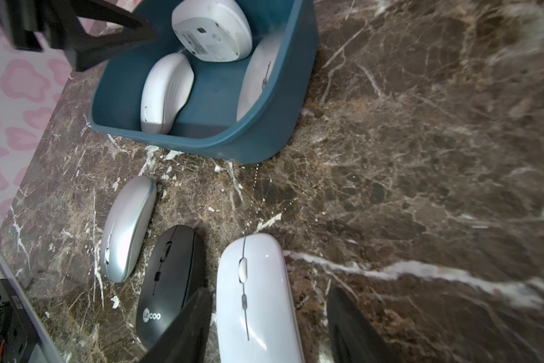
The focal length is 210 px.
Question: gripper pushed 130 millimeters where it points... still short of the dark teal storage box at (x=226, y=144)? Reply YES or NO.
Answer: NO

Question: Is the gripper lined up with the white desk mouse at (x=259, y=339) to within 20 millimeters? Reply YES or NO.
Answer: NO

Question: What left-right shift would put the TCP in line with the dark teal storage box at (x=226, y=144) in mm?
Answer: 26 to the left

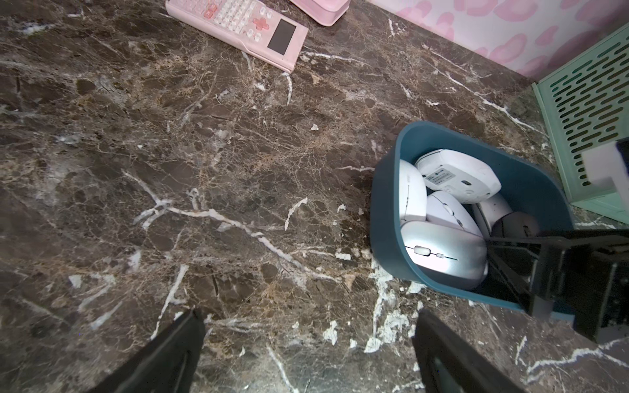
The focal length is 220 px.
Question: gripper pushed 90 millimeters where it points... still short of the dark teal storage box at (x=534, y=195)? Reply YES or NO.
Answer: YES

Question: What left-right shift would put the TCP in line with the dark teal storage box at (x=534, y=195) in mm?
Answer: 293 to the right

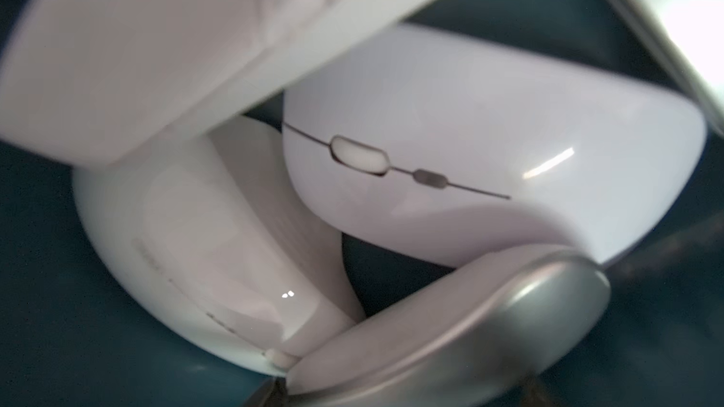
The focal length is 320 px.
Question: gripper pushed 20 millimeters where it points... still short of the white rounded mouse at (x=206, y=280)? Reply YES or NO.
Answer: NO

Question: What left-right shift would put the TCP in line with the white rounded mouse at (x=206, y=280) in mm?
Answer: 52 to the left

